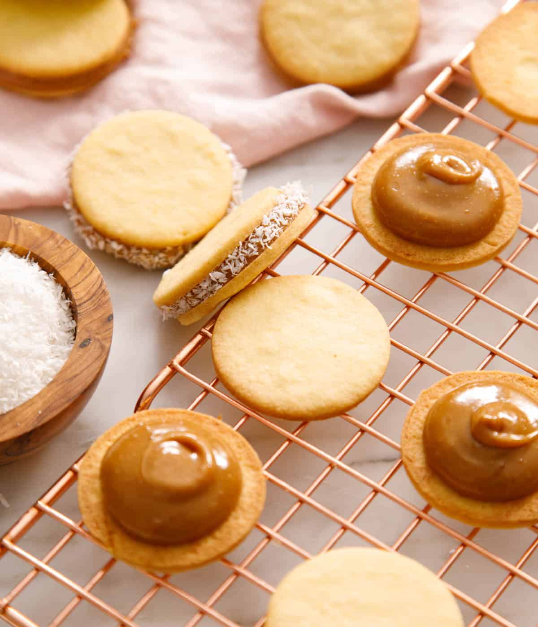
Operator: Camera-to-cookie rolled in shredded coconut at x=244, y=250 range?
[a] 727 mm
[b] 198 mm
[c] 1393 mm
[d] 380 mm
Robot: d
Operator: Estimate the physical length of the cookie rolled in shredded coconut at x=244, y=250 from the picture.
[a] 61 mm
[b] 17 mm
[c] 113 mm
[d] 32 mm
Robot: a
Operator: What is the distance between the camera and the cookie on rack at x=171, y=489?
[a] 212 mm
[b] 336 mm
Robot: b
Operator: teleop here, will the cookie on rack at x=171, y=489 fit between the pads at 100 mm open?
[a] Yes
[b] No
Robot: a
Operator: What gripper opening do I need for the caramel filling swirl at x=171, y=481?
[a] 39 mm
[b] 170 mm
[c] 19 mm
[d] 82 mm
Robot: a
